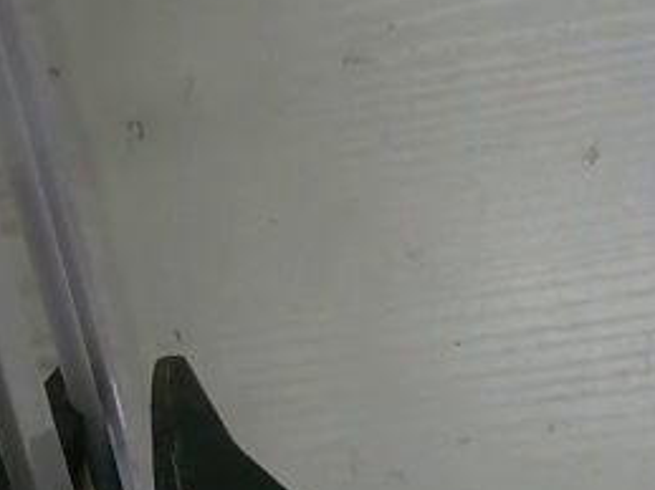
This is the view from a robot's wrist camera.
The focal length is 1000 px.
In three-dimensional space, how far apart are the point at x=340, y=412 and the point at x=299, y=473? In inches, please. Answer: Around 0.7 inches
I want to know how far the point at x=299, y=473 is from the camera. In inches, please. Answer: Around 8.5 inches
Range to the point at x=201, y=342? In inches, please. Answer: Around 8.0 inches
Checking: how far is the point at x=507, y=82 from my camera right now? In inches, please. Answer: Around 7.4 inches
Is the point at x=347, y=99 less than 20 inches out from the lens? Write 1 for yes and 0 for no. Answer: 1
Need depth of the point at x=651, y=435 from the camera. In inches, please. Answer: Around 8.5 inches
